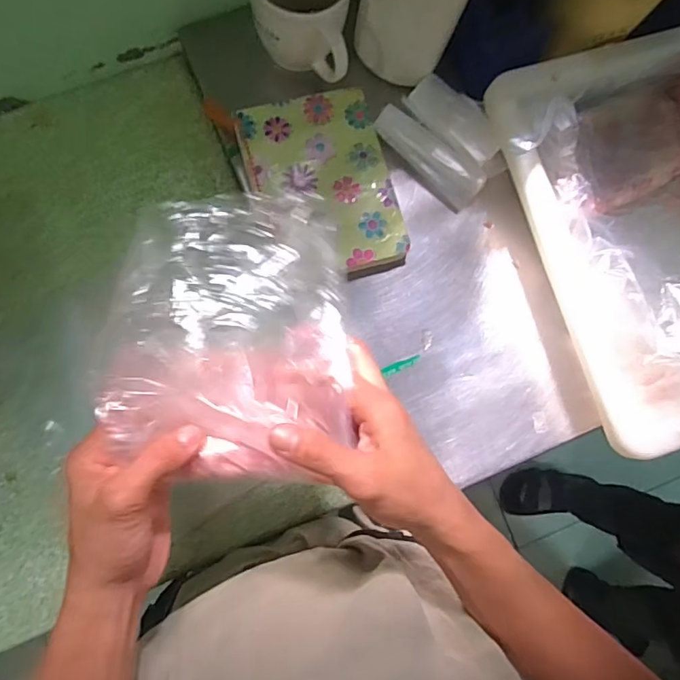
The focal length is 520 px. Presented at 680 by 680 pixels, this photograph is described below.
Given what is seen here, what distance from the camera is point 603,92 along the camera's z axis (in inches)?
22.82

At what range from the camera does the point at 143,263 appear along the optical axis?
378 mm

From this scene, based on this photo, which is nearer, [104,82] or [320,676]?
[320,676]

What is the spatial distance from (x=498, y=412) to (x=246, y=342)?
1.086ft

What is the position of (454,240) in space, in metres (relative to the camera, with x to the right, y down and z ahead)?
(0.131, -0.115, 0.596)

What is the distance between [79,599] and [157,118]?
522 mm

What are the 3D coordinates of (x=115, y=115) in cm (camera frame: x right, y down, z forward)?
(-27.0, -27.1, 61.4)

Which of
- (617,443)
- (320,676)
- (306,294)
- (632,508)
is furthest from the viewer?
(632,508)

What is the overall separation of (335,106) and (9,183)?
0.389m

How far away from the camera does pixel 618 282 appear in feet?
1.711

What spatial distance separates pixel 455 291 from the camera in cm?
58.7

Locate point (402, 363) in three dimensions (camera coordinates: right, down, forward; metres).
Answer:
(0.068, 0.025, 0.571)

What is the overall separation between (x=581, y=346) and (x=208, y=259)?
1.254 ft

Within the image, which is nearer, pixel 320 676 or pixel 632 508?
pixel 320 676

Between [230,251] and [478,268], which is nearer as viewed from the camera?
[230,251]

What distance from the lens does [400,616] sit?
354 mm

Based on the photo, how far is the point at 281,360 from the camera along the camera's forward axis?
35.3 centimetres

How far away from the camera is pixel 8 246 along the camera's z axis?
0.587 metres

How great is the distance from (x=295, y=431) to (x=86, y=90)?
545mm

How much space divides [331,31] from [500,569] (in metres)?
0.498

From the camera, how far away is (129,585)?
1.095ft

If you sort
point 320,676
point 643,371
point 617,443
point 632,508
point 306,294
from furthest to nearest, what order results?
point 632,508
point 643,371
point 617,443
point 306,294
point 320,676

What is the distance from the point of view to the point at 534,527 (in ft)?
4.585
